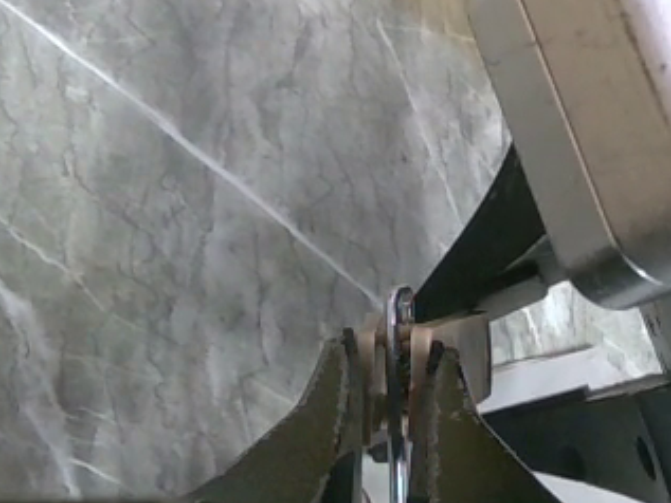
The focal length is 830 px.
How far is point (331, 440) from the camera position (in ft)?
0.320

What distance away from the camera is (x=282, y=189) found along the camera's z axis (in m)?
0.232

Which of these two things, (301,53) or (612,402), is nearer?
(612,402)

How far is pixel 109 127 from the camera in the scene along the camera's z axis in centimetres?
20.3

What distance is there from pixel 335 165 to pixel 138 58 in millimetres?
63

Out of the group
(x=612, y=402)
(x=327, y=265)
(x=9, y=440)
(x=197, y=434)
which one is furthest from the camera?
(x=327, y=265)

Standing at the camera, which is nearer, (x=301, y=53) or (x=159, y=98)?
(x=159, y=98)

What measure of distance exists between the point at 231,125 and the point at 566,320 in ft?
0.483

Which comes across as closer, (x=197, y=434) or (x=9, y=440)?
(x=9, y=440)

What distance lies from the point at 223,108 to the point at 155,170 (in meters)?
0.028

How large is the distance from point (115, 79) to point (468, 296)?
0.100 meters

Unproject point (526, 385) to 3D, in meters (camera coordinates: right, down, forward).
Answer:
(0.065, 0.046, 0.277)

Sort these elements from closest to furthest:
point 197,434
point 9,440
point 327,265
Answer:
point 9,440 → point 197,434 → point 327,265

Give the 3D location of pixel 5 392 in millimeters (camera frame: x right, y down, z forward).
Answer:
(-66, 29, 176)

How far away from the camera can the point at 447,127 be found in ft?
0.925

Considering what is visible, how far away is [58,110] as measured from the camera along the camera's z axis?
0.645 ft

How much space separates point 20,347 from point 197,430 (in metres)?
0.044

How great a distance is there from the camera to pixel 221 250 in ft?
0.707

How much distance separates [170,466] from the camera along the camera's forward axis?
194mm

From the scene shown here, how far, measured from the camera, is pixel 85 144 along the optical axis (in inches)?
7.84

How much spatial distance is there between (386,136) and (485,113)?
5.4 centimetres

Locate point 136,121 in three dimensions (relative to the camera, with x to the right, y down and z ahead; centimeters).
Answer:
(-4.8, -3.2, 20.9)

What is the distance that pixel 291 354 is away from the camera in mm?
221
